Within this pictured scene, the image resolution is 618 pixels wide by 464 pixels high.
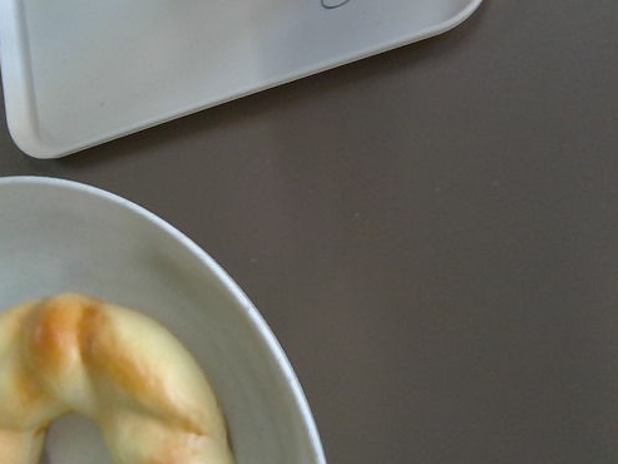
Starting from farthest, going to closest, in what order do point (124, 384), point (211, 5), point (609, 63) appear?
point (211, 5) → point (609, 63) → point (124, 384)

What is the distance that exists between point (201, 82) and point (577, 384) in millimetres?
246

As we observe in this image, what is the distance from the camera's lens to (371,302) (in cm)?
29.4

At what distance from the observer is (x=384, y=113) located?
0.973 ft

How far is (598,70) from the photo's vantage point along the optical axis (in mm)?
266

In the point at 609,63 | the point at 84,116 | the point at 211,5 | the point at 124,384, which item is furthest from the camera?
the point at 84,116

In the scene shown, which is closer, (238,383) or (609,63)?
(238,383)

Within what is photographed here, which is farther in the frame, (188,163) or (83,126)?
(83,126)

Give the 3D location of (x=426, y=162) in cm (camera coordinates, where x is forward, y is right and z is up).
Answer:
(28.9, 5.8, 3.4)

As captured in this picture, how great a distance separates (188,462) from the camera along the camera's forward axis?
16.3cm

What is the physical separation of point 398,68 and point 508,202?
87 millimetres

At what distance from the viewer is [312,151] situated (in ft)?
1.012

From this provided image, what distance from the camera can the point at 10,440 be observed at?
17.8 centimetres

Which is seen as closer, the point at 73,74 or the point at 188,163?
the point at 188,163

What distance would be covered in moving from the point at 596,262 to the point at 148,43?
270 mm

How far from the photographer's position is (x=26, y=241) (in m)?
0.183

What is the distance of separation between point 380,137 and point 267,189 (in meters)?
0.067

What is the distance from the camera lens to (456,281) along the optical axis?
28.1 cm

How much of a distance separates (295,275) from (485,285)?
95 mm

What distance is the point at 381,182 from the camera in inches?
11.62

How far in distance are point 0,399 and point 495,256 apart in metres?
0.212

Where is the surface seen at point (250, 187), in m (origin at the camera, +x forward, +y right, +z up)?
(0.319, -0.033, 0.025)

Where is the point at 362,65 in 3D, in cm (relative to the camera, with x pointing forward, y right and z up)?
(30.2, 2.8, 8.7)
